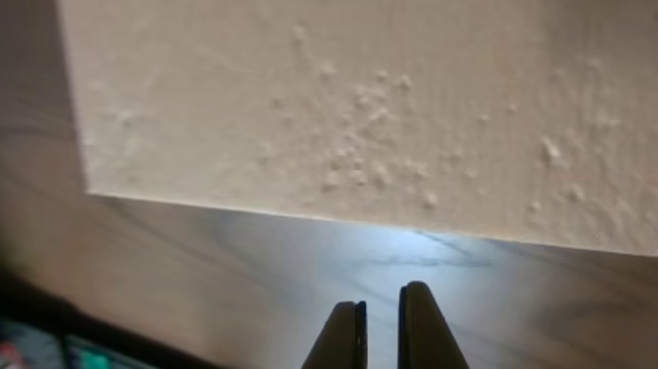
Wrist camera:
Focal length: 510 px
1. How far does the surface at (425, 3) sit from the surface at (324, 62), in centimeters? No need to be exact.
4 cm
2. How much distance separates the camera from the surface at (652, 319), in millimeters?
291 mm
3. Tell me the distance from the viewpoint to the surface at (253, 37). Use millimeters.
171 mm
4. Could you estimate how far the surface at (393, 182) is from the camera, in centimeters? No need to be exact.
18 cm
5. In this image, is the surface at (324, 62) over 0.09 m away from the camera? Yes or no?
Yes
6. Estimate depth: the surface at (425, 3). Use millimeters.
145 mm
